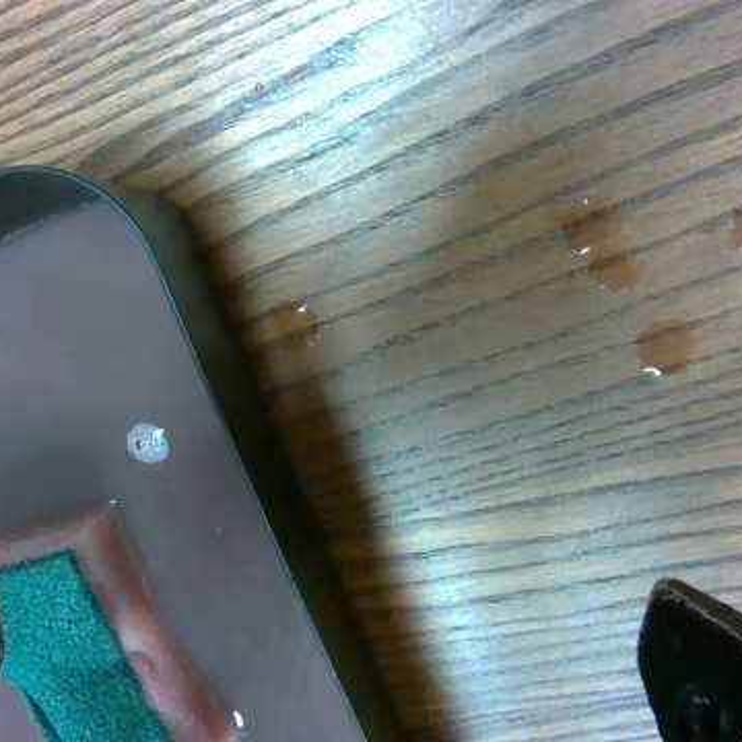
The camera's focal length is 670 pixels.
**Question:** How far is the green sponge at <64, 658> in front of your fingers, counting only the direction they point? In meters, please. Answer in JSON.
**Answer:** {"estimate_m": 0.071}

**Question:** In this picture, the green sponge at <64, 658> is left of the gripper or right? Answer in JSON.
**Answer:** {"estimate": "left"}

